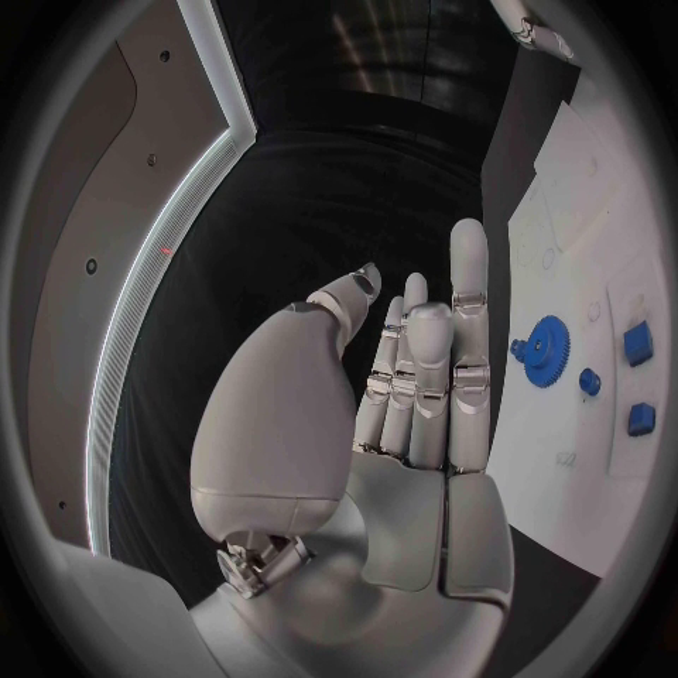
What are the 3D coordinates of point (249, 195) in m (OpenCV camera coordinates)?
(-0.533, -0.669, 0.924)

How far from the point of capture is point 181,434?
2.093 feet

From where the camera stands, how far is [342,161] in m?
0.809

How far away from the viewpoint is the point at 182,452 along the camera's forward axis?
616 mm

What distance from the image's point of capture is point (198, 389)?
0.675m

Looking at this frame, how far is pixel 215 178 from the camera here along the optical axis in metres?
1.066

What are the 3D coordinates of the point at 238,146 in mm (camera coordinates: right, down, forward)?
(-818, -1227, 1098)

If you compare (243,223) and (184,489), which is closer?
(184,489)

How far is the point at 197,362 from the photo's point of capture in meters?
0.708

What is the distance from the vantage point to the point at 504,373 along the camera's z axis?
0.692ft

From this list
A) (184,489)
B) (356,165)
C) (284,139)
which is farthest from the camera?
(284,139)

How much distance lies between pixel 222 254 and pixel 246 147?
96.7 centimetres

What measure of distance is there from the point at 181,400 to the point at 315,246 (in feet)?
2.628

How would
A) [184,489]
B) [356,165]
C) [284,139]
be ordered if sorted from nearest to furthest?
[184,489] → [356,165] → [284,139]

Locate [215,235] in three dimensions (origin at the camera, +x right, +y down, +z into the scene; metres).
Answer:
(-0.719, -0.480, 0.903)

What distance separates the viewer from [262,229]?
0.812 meters

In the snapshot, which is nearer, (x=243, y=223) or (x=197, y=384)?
(x=197, y=384)

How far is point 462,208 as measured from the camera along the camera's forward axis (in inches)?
24.30

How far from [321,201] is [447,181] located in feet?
1.846

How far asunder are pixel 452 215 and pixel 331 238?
19.00 inches

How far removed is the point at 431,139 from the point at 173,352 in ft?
5.072

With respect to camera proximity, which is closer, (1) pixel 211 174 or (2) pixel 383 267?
(2) pixel 383 267

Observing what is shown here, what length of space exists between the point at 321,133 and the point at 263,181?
0.437m
